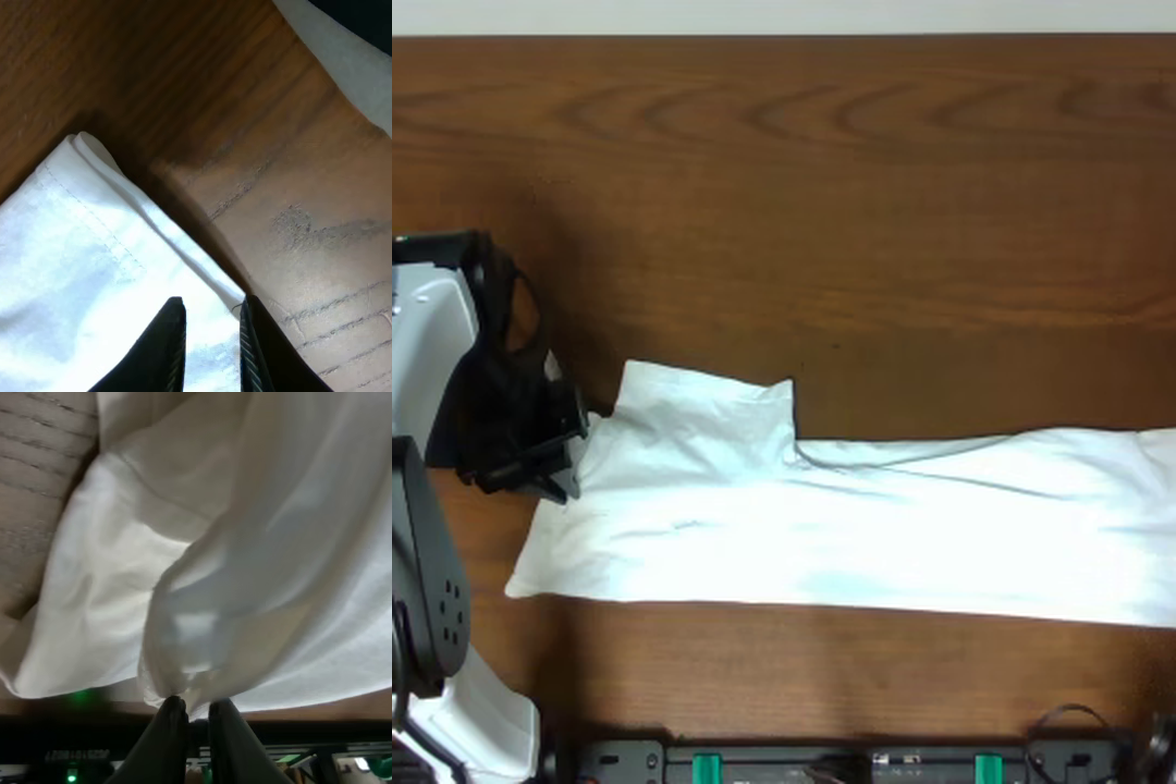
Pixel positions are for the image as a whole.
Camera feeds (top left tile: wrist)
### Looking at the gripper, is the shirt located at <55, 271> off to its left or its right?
left

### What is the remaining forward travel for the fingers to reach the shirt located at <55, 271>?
around 45 mm

